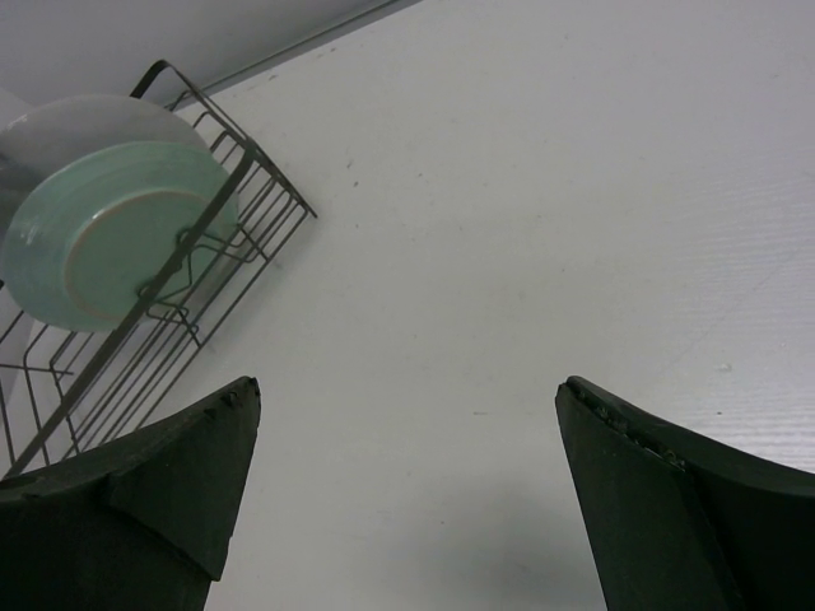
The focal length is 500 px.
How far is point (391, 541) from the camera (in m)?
0.343
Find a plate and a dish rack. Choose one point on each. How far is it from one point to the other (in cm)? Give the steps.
Plate: pixel (97, 229), depth ≈ 40.2 cm
Dish rack: pixel (150, 353), depth ≈ 53.8 cm
Offset in the image plane ≈ 11.6 cm
Depth offset = 53.8 - 40.2 = 13.6 cm
Straight-line distance = √(offset in the image plane² + depth offset²) = √(11.6² + 13.6²) = 17.9 cm
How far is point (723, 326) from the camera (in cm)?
28.6
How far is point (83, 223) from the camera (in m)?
0.395
